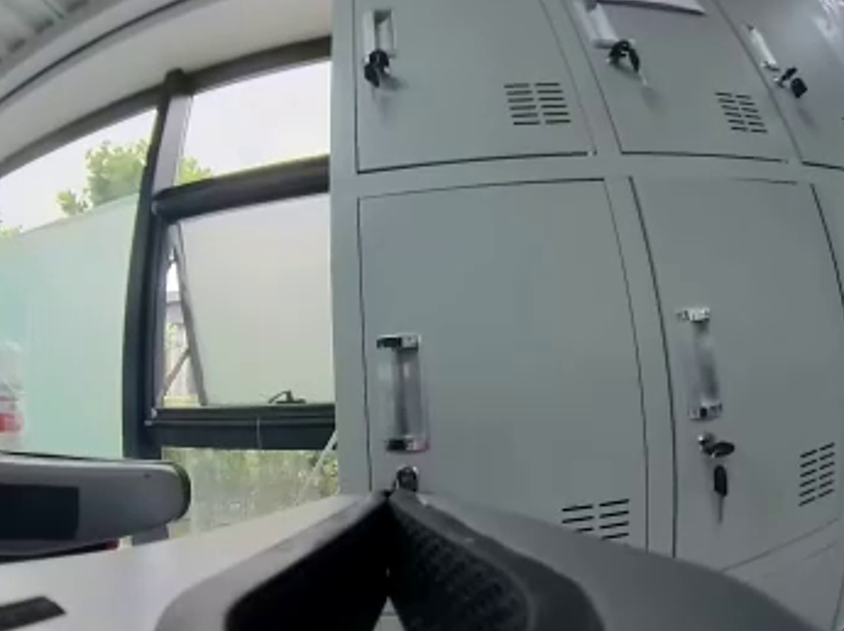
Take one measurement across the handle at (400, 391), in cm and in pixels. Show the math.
Physical span ~ 10.7 cm
Opposite edges: (397, 335), (405, 452)
Span in pixels = sqrt((405 - 397)**2 + (452 - 335)**2) = 117 px
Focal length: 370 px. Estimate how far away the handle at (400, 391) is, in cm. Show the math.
Distance from the camera = focal length * physical span / span in pixels = 370 * 10.7 / 117 = 33.8 cm
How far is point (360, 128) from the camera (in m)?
0.389
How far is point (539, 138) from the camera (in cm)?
36.0
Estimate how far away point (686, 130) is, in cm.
34.1
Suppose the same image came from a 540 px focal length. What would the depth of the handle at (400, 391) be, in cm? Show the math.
Distance from the camera = focal length * physical span / span in pixels = 540 * 10.7 / 117 = 49.4 cm
